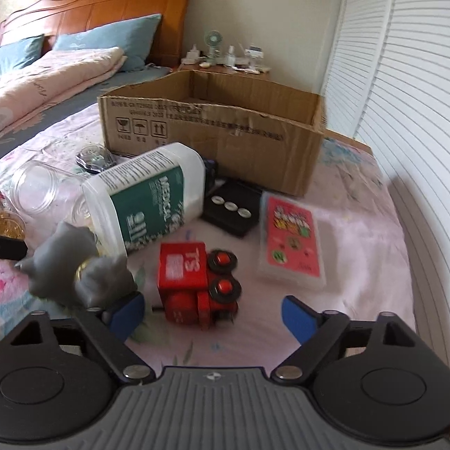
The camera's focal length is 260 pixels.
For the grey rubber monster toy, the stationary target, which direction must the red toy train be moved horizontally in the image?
left
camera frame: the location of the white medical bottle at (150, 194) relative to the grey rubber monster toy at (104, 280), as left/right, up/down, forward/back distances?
1.6 cm right, 5.1 cm up and 3.9 cm forward
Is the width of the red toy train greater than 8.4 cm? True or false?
false
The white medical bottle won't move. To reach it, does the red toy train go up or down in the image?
up
